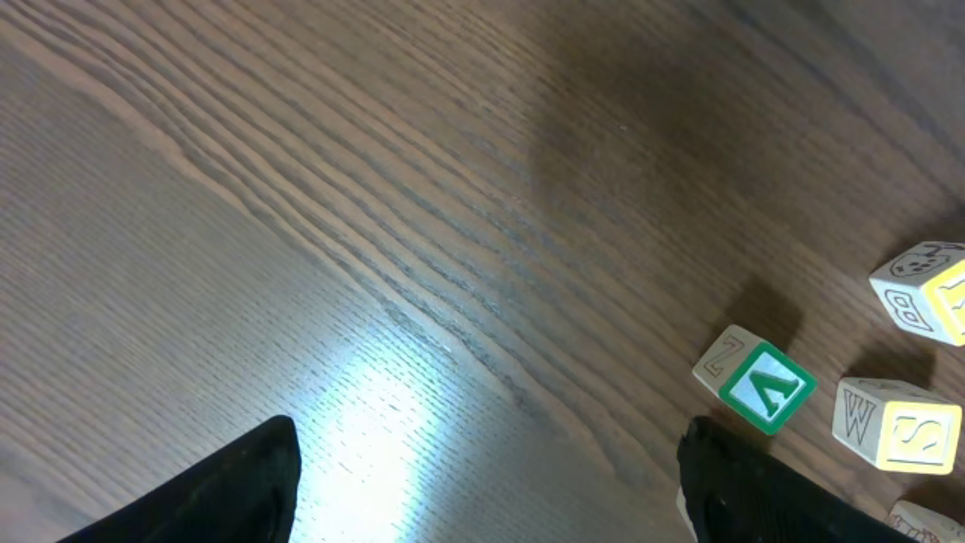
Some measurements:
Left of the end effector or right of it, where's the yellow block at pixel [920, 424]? right
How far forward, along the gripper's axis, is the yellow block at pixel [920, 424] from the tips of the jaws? 8.1 centimetres
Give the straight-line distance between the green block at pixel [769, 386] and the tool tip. 15.9 centimetres
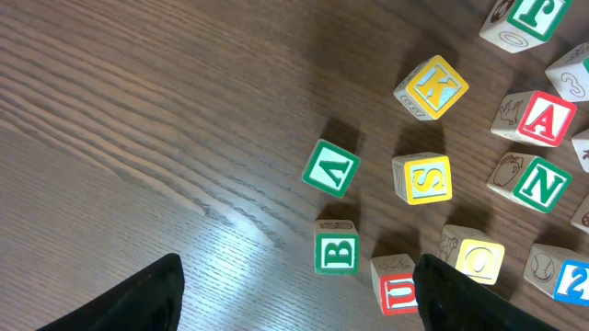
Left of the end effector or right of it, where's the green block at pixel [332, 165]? right
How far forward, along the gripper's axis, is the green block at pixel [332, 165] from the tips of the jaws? 10.8 centimetres
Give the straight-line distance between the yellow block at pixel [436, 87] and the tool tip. 15.5 centimetres
